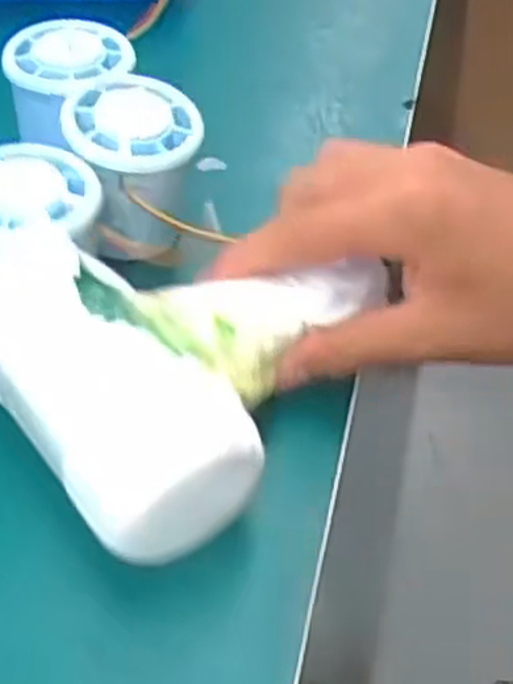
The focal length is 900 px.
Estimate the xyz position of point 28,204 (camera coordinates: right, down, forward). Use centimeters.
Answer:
(-8.3, -5.0, 33.1)

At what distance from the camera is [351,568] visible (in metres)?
1.279

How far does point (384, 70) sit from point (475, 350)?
25.0cm

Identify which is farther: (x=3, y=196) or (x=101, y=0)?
(x=101, y=0)

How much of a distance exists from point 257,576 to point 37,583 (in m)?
0.072

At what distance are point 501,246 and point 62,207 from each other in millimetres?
155

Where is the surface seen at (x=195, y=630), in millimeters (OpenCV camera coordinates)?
(-20, 92, 283)

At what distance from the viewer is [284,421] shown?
0.331 meters

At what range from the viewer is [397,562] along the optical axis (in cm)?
127.3

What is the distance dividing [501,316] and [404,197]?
0.052m

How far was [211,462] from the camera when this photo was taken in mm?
288

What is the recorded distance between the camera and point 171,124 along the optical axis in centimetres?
37.3

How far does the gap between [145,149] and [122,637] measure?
187 mm

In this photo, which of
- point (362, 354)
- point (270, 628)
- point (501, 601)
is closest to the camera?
point (270, 628)

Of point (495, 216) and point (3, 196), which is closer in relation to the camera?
point (495, 216)

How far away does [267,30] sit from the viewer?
0.608 meters

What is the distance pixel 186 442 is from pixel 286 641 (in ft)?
0.232

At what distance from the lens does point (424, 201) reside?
0.996 feet

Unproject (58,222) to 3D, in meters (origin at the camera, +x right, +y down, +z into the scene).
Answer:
(-0.071, -0.043, 0.327)

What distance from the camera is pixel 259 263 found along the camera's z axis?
331 millimetres

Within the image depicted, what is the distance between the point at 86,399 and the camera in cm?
29.0

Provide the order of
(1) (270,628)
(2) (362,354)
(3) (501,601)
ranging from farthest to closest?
(3) (501,601)
(2) (362,354)
(1) (270,628)

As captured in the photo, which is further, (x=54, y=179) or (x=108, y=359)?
(x=54, y=179)
